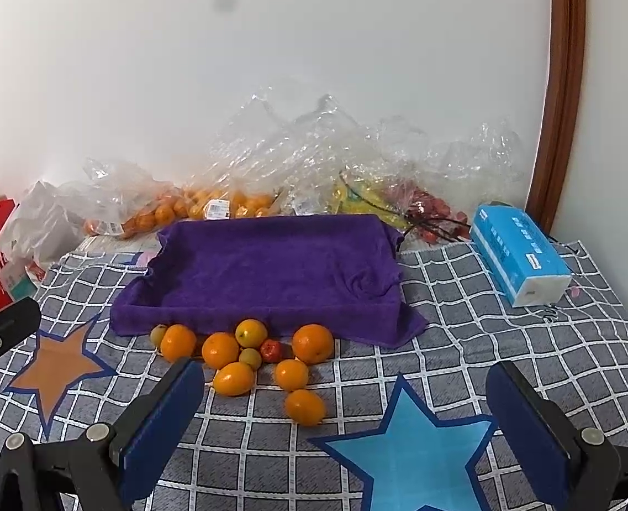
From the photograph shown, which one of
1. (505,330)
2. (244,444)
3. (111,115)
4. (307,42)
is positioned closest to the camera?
(244,444)

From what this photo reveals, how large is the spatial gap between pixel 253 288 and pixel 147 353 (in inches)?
6.37

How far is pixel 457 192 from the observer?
0.55 metres

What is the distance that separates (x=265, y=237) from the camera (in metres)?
0.53

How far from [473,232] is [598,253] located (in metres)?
0.27

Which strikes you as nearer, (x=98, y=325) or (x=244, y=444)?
(x=244, y=444)

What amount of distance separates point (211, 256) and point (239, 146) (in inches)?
7.82

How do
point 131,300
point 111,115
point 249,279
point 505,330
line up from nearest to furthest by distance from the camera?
point 505,330
point 131,300
point 249,279
point 111,115

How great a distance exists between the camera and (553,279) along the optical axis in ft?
1.13

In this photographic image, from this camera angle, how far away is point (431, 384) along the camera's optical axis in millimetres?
299

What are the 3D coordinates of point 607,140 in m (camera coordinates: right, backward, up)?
(0.499, -0.400, 0.207)

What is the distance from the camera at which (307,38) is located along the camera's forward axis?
0.51 m

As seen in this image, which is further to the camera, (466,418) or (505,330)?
(505,330)

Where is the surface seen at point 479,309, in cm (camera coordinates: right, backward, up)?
(19.8, -37.2, -6.5)

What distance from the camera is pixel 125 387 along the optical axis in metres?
0.31

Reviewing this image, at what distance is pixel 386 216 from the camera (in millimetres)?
531

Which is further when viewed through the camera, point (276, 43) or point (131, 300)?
point (276, 43)

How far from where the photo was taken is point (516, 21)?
1.448ft

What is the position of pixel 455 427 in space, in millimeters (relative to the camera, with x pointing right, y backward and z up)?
(124, -257, -154)

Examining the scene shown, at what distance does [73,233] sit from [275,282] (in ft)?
1.79

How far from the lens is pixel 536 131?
1.841ft

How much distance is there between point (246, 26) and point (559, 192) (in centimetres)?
68.9

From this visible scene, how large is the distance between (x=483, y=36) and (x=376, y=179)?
0.35 meters
